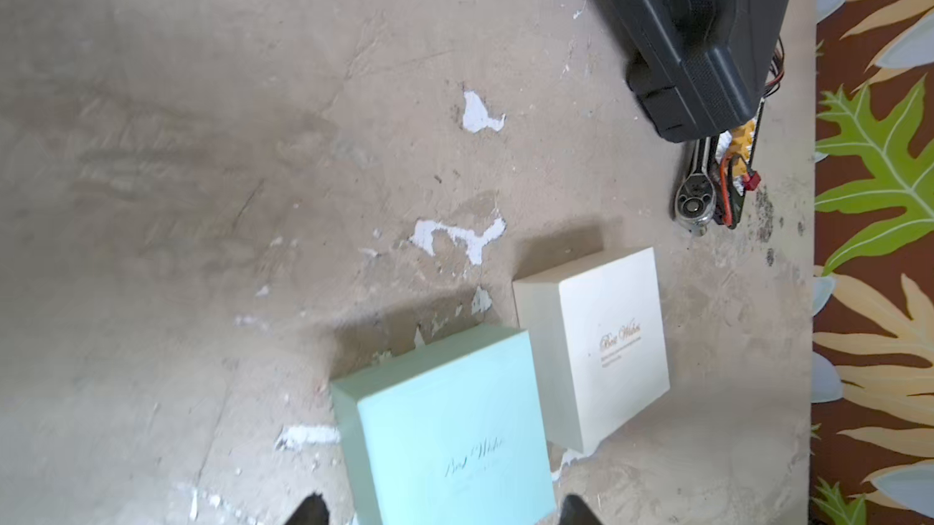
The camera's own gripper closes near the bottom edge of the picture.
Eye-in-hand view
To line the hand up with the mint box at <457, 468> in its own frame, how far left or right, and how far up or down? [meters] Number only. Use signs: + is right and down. (0.004, 0.063)
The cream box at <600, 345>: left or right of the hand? right
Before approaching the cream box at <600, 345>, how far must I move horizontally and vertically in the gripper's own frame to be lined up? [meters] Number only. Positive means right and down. (0.087, 0.048)
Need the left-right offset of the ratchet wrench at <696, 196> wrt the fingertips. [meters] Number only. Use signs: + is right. 0.198
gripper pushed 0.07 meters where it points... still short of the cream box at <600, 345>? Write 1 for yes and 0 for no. 1
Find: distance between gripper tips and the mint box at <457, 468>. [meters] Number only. 0.093
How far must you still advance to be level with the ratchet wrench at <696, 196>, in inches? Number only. 10.4
